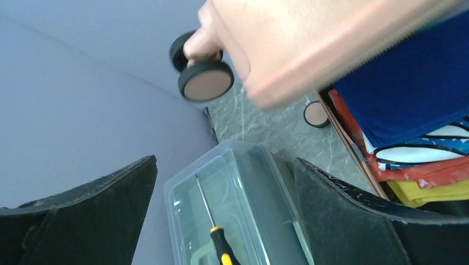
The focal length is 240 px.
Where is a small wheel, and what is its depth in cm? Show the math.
Location: (314, 115)
Endpoints: (309, 104), (321, 127)
Size in the image = √((321 − 309)² + (127 − 104)²) = 26 px
Real size ≈ 5.5 cm
Depth = focal length × real size ÷ size in the image = 240 × 5.5 ÷ 26 = 50.8 cm
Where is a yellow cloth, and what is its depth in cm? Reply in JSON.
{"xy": [414, 197], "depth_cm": 34.2}
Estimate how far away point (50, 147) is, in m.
0.36
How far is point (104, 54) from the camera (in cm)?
54.2
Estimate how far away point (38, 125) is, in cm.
36.5
